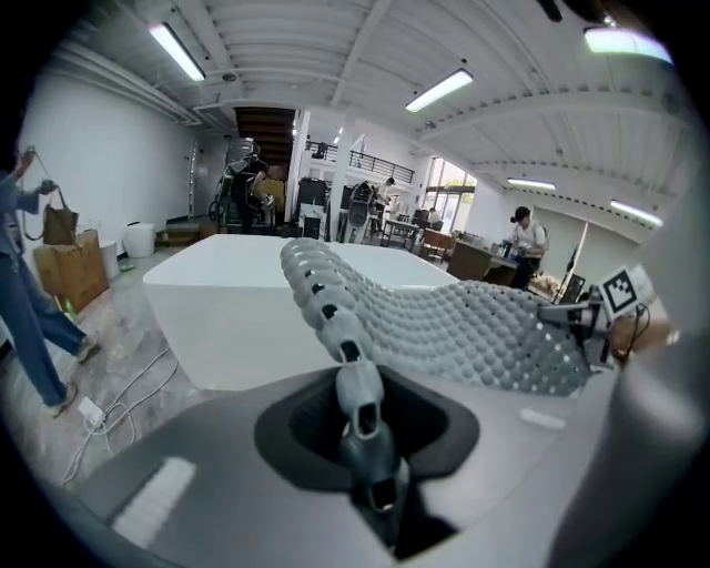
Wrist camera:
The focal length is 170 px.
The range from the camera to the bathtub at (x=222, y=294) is 0.4 meters.
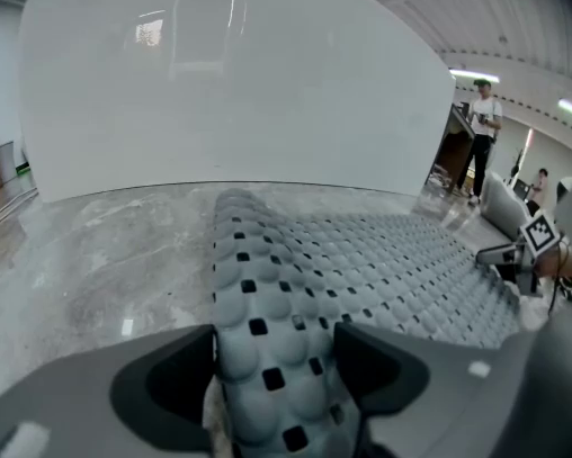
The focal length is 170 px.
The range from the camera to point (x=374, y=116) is 0.4 meters.
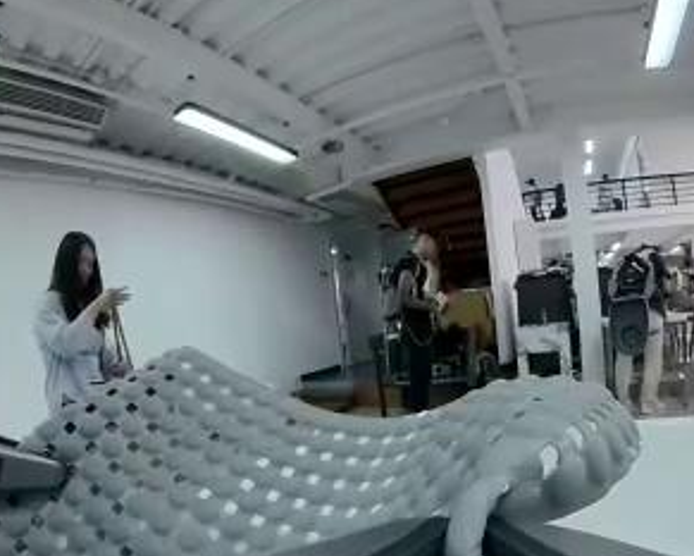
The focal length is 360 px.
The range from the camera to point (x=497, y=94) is 2.8 meters.
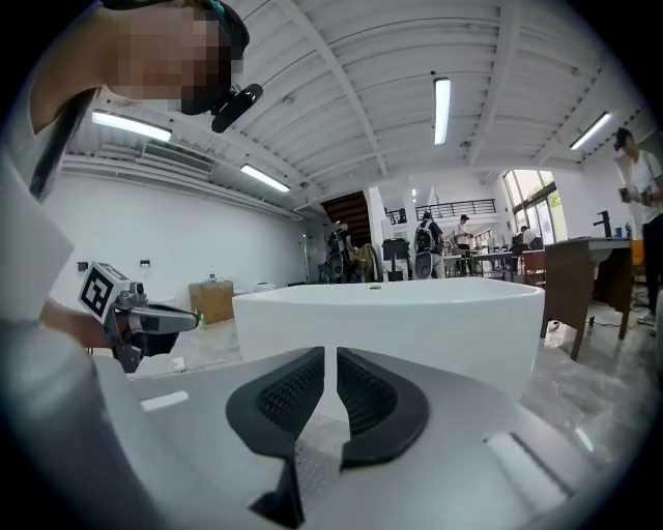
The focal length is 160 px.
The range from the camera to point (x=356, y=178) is 3.3 meters.
